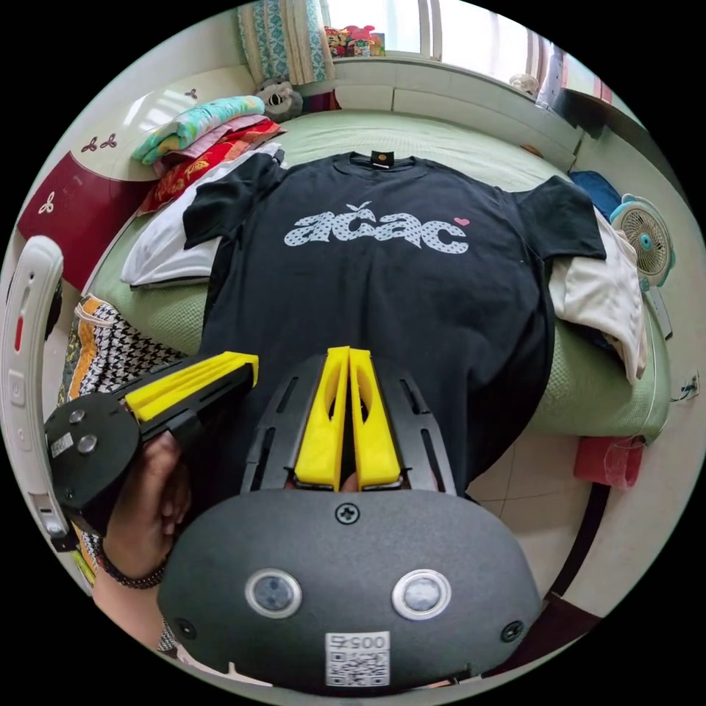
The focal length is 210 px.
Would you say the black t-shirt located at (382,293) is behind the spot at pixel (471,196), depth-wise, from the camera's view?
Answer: No
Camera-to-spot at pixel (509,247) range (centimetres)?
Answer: The distance from the camera to the spot at pixel (509,247) is 25.0 centimeters.
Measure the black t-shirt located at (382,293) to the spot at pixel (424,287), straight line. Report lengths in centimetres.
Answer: The actual distance between the black t-shirt located at (382,293) and the spot at pixel (424,287) is close to 5.3 centimeters.
